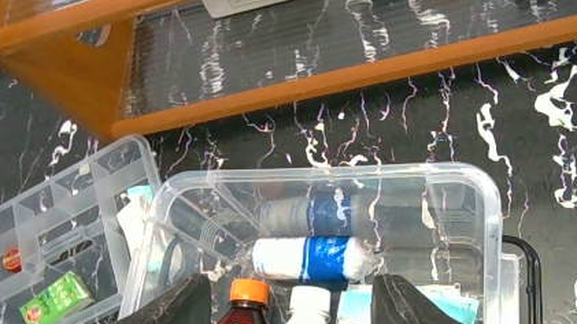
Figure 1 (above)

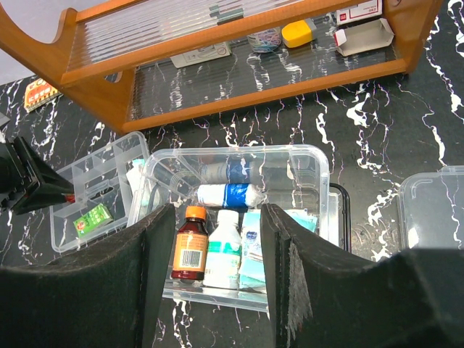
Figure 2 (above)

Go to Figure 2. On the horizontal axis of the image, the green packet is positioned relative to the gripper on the left.
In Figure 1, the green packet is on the left.
